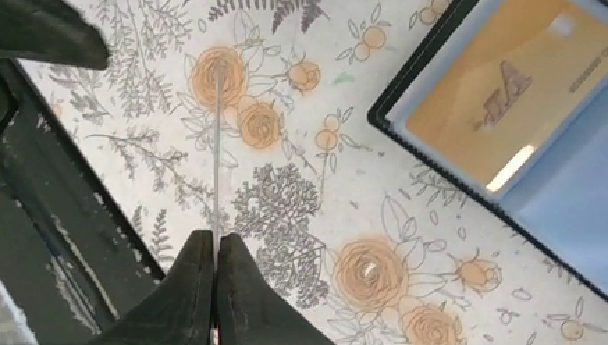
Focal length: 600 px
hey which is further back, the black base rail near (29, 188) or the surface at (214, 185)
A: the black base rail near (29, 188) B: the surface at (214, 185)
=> A: the black base rail near (29, 188)
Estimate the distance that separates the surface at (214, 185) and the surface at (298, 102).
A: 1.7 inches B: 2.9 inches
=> B: 2.9 inches
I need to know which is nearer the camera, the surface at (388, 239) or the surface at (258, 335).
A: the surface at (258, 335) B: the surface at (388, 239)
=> A: the surface at (258, 335)
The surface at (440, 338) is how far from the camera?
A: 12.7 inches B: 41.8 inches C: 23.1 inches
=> A: 12.7 inches
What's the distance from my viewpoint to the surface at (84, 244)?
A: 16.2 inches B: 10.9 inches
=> A: 16.2 inches
